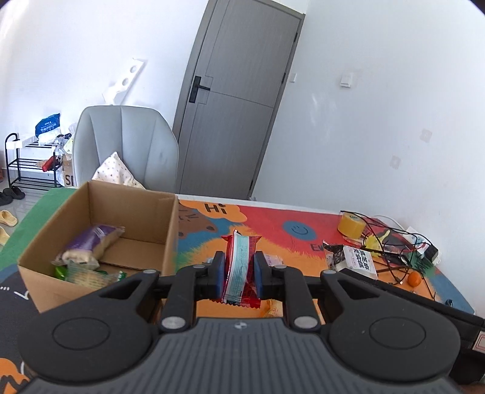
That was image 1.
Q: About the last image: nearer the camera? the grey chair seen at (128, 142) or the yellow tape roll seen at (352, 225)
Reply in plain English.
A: It's the yellow tape roll.
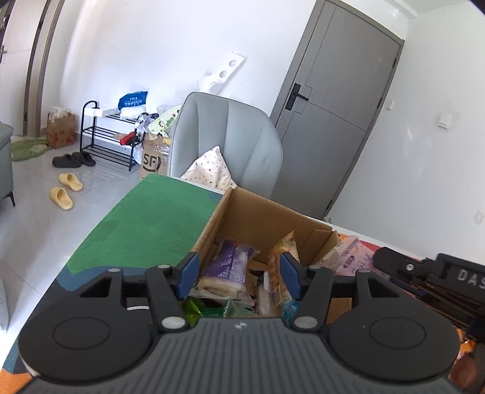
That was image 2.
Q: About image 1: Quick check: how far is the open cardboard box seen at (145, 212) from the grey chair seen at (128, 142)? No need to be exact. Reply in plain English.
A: About 0.64 m, straight-line.
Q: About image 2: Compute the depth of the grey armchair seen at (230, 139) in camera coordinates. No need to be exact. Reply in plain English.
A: Around 0.85 m.
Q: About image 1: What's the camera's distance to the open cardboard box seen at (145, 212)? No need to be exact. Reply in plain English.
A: About 0.33 m.
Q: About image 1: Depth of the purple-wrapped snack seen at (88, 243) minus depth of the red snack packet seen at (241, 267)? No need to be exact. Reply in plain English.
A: The purple-wrapped snack seen at (88, 243) is 0.11 m farther back.
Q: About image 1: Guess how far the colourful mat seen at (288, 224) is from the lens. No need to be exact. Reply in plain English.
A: 0.57 m from the camera.
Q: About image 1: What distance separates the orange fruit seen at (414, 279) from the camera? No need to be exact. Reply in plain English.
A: Estimated at 0.42 m.
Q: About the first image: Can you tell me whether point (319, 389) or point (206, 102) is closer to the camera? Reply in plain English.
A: Point (319, 389) sits closer.
